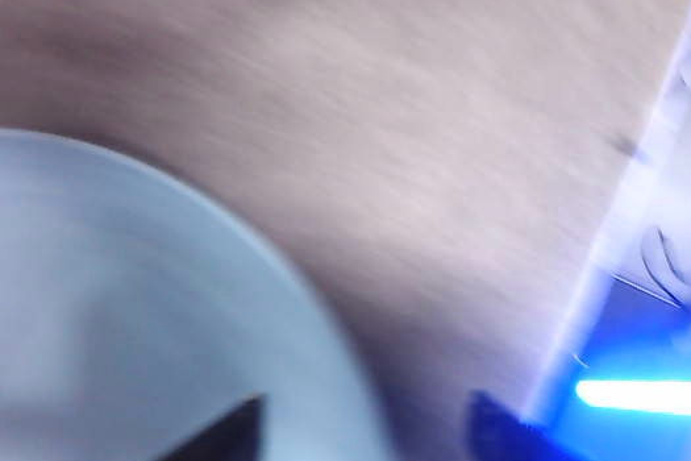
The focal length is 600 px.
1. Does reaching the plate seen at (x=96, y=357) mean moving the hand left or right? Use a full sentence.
To reach the plate seen at (x=96, y=357), the hand has to go left.
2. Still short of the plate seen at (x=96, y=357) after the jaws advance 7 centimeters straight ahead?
No
